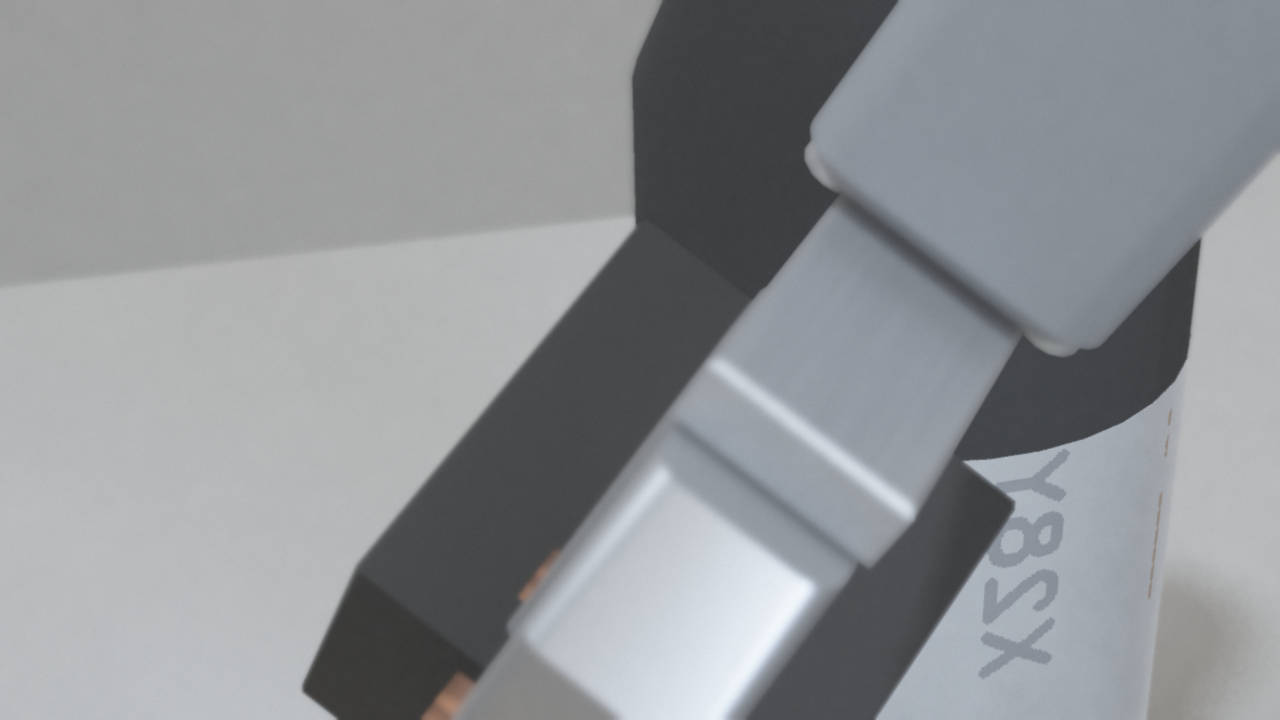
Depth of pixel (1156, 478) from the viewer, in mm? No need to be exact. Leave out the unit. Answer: 306
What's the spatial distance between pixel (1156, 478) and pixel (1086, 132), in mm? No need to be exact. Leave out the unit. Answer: 171
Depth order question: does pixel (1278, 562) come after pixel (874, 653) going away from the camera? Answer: yes
